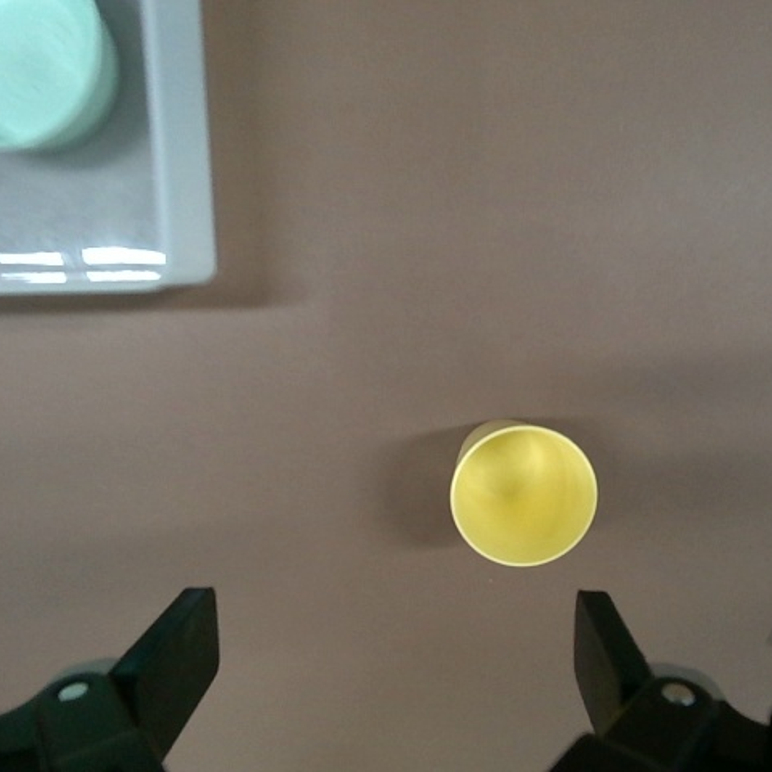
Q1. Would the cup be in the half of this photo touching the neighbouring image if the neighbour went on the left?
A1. No.

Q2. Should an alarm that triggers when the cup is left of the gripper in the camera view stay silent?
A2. Yes.

